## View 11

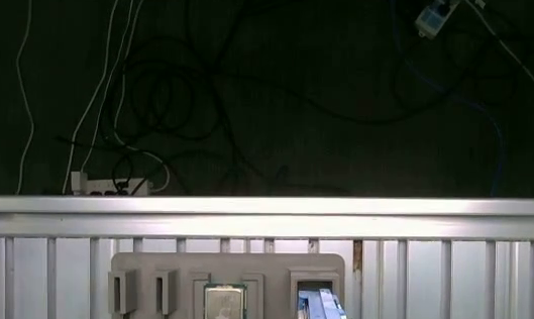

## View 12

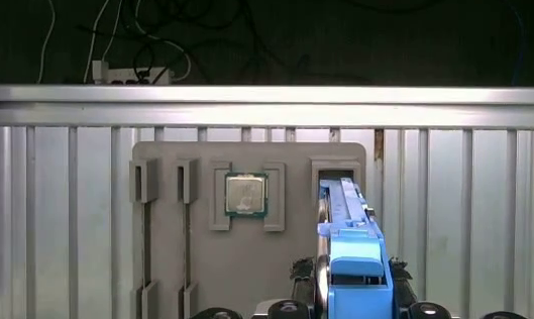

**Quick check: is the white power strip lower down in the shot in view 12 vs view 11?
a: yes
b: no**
b

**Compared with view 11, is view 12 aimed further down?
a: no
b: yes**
b

